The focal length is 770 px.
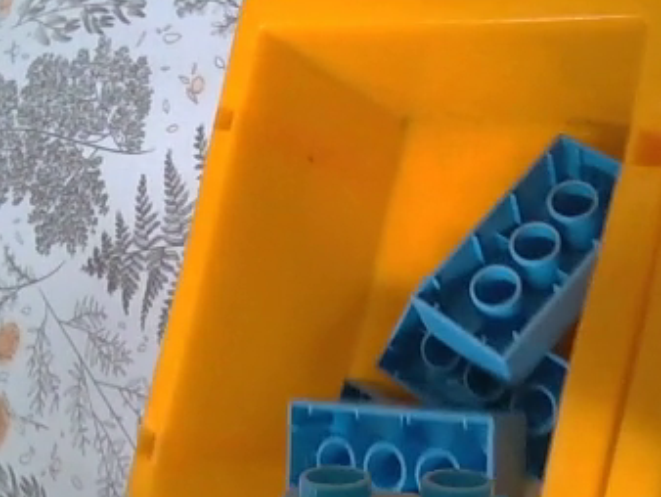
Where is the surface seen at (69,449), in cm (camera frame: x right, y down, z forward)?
(-11.6, 8.9, 34.2)

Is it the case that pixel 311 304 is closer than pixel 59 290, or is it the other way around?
pixel 311 304

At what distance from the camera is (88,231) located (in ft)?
1.18

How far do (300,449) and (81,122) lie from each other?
0.768ft

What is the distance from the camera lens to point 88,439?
33.5cm

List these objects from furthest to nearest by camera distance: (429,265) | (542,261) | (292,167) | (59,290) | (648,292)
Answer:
(59,290), (429,265), (292,167), (542,261), (648,292)

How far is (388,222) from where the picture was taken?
0.855 ft

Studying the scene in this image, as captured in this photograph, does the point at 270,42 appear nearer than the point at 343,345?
Yes

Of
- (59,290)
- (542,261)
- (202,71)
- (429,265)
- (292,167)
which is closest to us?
(542,261)

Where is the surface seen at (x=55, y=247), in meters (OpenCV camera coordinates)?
(-0.131, 0.000, 0.374)

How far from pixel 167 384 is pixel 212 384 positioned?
0.01 metres

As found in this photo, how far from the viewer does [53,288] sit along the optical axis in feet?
1.21

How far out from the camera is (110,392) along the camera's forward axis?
0.33m

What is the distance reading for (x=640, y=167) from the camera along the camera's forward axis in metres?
0.14

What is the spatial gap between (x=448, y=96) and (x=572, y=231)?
2.19 inches

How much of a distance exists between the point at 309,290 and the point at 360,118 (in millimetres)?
56

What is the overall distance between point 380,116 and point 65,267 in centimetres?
19.1

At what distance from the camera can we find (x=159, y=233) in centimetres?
33.3

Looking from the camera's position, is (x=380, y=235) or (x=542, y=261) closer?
(x=542, y=261)

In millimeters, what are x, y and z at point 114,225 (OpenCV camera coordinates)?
(-97, -10, 351)

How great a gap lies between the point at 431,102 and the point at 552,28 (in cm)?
7.6

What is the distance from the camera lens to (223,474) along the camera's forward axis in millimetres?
218

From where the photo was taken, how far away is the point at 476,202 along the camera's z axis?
244 mm
